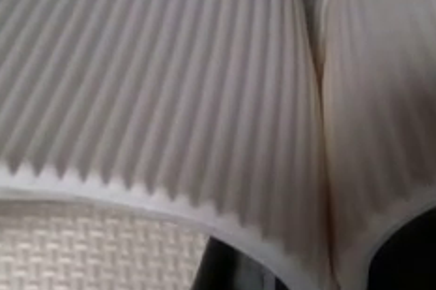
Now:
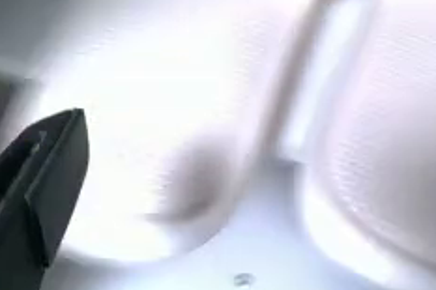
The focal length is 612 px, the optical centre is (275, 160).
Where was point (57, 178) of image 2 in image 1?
on the gripper
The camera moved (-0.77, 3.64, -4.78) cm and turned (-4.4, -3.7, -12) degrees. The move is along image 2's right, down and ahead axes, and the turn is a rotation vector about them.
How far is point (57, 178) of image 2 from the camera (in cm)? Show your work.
In image 1: it moves with the camera, so can't triangulate
Estimated depth ≈ 11.3 cm
